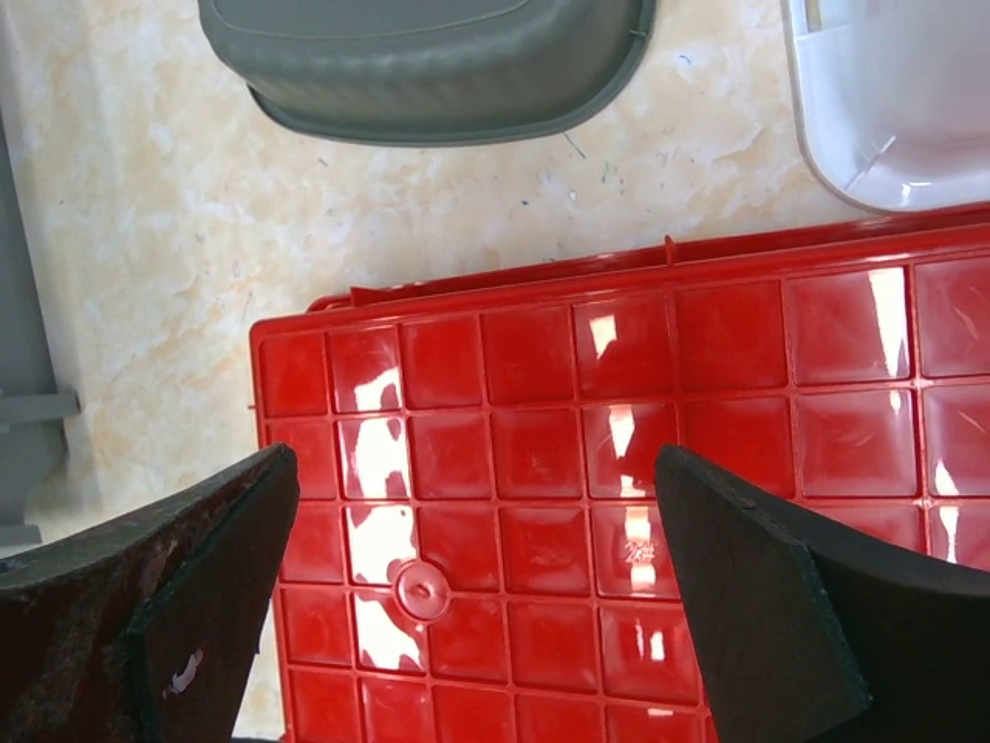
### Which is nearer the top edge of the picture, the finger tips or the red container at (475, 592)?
the finger tips

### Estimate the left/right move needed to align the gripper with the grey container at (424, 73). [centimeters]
2.9 cm to the left

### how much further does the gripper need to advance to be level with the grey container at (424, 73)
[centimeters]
21.1 cm

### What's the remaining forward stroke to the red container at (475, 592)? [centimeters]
1.6 cm

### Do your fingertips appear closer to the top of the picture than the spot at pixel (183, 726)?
yes

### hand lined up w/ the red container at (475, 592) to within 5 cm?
no

